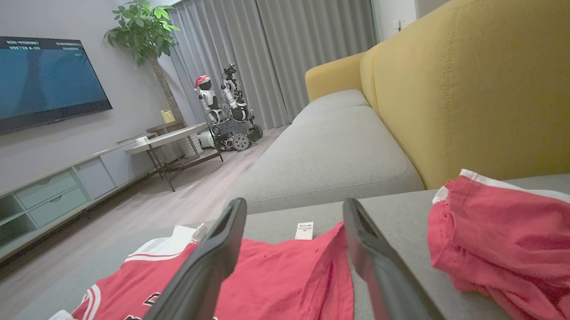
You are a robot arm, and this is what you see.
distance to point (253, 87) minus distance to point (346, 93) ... 132 cm
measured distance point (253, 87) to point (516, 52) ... 358 cm
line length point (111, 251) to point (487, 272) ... 68 cm
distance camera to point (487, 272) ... 18 cm
